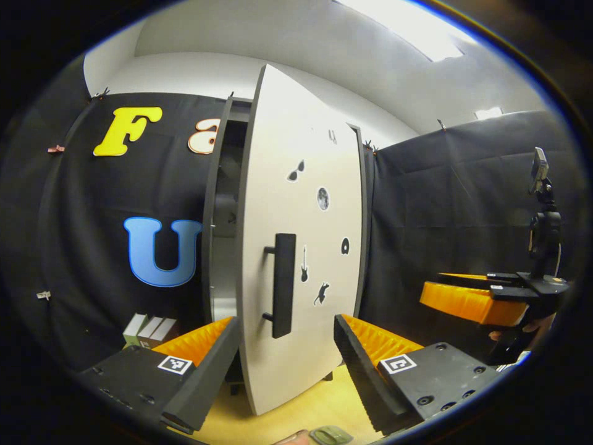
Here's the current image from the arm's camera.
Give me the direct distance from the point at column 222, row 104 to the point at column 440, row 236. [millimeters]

They're about 1476 millimeters apart.

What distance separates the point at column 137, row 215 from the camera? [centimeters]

Roughly 63.1 centimeters.

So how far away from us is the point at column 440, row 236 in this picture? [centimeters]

The point at column 440, row 236 sits about 89.3 centimeters away.

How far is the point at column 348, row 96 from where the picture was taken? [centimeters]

Maybe 152.9 centimeters.

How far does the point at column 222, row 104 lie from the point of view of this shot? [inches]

It's 34.3 inches away.

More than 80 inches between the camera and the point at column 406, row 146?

No.

